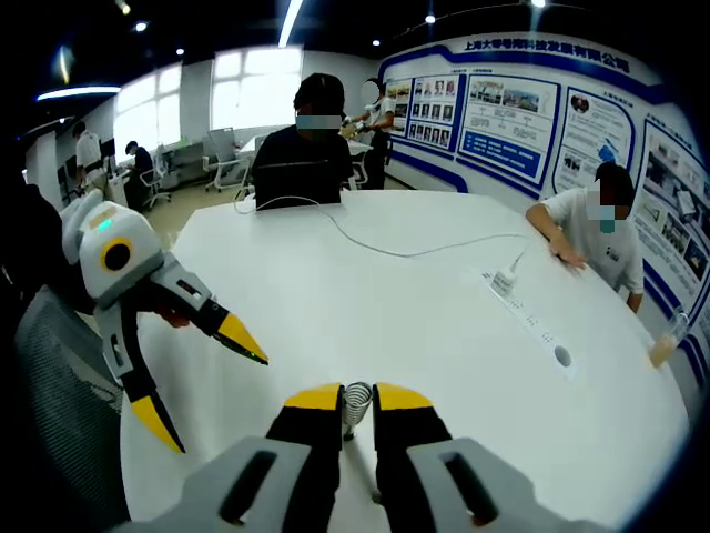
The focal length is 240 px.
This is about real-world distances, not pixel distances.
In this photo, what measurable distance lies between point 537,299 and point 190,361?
0.566m

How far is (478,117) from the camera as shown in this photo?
1.884 m

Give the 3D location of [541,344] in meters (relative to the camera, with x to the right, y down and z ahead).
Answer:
(0.282, 0.110, 0.267)

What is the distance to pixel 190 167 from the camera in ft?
9.854

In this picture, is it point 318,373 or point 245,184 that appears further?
point 245,184

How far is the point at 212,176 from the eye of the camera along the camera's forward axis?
316.2 centimetres

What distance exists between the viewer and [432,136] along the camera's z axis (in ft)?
8.817

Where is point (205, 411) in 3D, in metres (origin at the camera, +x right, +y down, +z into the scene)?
(-0.153, 0.137, 0.165)

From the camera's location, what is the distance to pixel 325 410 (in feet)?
0.248

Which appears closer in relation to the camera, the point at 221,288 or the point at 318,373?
the point at 318,373

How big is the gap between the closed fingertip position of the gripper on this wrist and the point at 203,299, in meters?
0.136

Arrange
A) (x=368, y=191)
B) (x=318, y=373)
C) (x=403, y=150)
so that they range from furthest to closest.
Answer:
(x=403, y=150), (x=368, y=191), (x=318, y=373)

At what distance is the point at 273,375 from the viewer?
21.6cm

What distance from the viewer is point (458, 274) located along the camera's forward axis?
0.392 meters

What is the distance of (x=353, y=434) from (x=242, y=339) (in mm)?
126

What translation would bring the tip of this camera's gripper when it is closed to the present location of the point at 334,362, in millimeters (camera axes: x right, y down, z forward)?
(-31, 34, 113)

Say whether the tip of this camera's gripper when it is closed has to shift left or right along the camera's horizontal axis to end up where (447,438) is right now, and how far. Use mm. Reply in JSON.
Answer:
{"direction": "right", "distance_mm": 24}

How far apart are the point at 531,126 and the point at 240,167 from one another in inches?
112.61

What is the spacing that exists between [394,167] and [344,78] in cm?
214.8

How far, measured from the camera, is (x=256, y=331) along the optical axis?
259 mm

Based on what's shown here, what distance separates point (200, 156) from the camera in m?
2.970

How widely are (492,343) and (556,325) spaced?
17.4 cm

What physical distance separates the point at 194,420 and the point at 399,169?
404.2 cm

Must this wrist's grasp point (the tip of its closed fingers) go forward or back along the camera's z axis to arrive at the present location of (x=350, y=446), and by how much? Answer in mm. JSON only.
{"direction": "forward", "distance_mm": 40}

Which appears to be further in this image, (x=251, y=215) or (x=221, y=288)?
(x=251, y=215)

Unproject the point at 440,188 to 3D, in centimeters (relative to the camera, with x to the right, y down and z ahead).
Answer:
(109.1, -114.1, 283.9)

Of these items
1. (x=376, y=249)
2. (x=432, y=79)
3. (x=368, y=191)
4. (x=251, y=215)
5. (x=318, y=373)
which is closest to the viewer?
(x=318, y=373)
